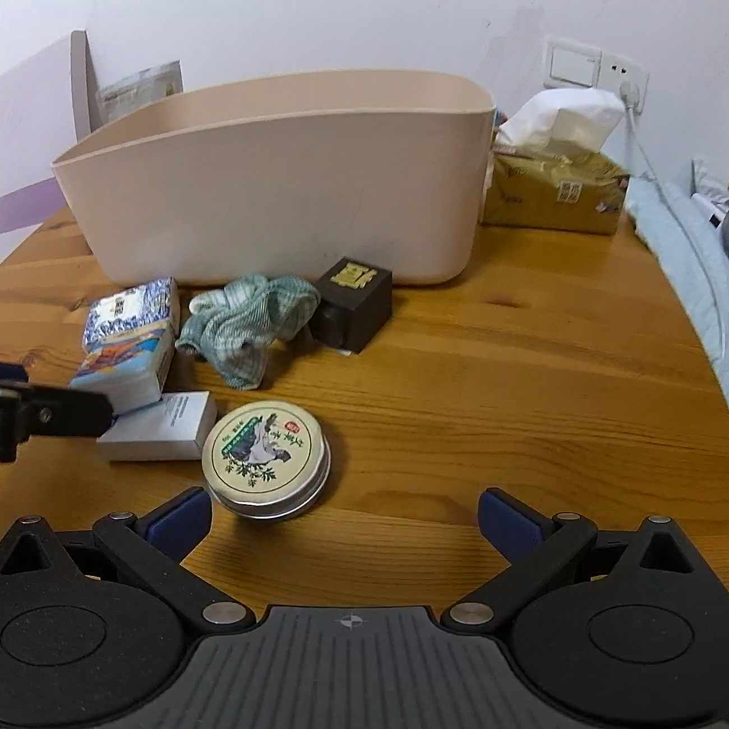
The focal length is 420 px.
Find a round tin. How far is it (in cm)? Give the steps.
Pixel: (265, 456)
Opposite edges: (202, 460), (330, 460)
Apparent span = 330 - 202 = 128 px
Physical span: about 5.3 cm
Distance = focal length * physical span / apparent span = 420 * 5.3 / 128 = 17.4 cm
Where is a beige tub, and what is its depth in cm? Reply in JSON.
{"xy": [275, 175], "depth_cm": 19.4}
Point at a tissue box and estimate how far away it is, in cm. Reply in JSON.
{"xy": [577, 193], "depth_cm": 27.5}
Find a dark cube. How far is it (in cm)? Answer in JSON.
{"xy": [355, 292], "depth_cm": 21.2}
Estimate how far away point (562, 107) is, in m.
0.241
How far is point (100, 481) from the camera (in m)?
0.183
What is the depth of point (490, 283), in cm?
26.3
